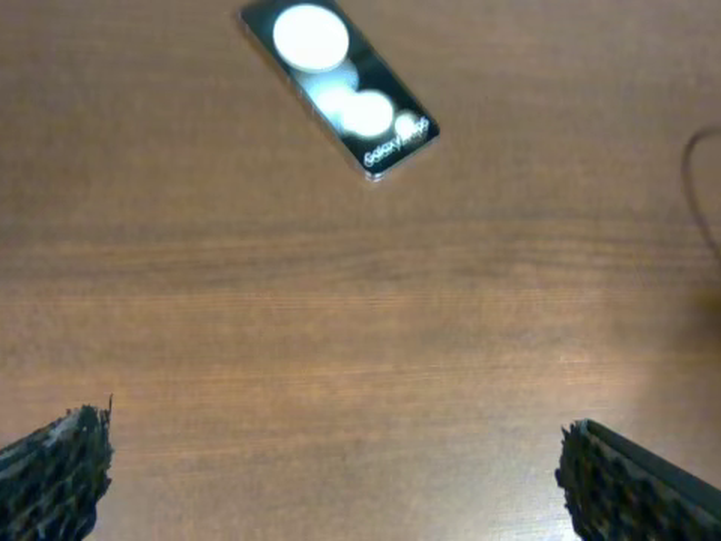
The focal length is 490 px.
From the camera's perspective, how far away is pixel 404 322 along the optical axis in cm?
32.3

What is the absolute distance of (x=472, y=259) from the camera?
0.345 meters

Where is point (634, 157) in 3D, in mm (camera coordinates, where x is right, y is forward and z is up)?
(220, 397, 91)

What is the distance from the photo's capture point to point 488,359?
327mm

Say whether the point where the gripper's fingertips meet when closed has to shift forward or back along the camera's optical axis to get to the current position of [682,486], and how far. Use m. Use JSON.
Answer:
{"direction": "back", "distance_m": 0.025}

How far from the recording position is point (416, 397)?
311 millimetres

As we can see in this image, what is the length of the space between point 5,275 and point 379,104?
0.270 metres

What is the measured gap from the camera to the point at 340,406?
0.986 feet

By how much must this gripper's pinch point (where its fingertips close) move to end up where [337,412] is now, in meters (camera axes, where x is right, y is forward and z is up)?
(-0.010, 0.204, -0.053)

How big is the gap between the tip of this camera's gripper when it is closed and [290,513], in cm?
21.5

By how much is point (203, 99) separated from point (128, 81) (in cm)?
5.3

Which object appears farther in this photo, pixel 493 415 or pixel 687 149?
pixel 687 149

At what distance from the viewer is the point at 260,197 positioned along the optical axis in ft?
1.079

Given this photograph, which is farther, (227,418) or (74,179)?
(74,179)

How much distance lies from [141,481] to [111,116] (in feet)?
0.772

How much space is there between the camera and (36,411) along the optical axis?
0.880 feet

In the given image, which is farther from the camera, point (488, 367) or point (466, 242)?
point (466, 242)

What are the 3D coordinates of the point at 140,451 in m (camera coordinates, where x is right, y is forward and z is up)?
(-0.126, 0.273, -0.103)

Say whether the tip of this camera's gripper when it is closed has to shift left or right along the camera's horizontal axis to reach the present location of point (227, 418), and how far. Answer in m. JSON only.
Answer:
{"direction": "left", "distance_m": 0.075}

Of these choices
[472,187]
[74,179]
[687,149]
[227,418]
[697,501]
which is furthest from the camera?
[687,149]

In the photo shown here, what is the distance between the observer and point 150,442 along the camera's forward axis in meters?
0.275

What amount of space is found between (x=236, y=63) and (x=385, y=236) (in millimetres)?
169

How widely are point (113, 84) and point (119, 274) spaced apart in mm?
138

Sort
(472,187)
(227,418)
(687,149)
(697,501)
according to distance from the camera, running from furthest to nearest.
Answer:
(687,149) → (472,187) → (227,418) → (697,501)

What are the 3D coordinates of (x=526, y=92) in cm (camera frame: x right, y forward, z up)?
(13.3, 39.5, 14.3)

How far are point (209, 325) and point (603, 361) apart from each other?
266 millimetres

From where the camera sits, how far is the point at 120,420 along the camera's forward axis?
0.903ft
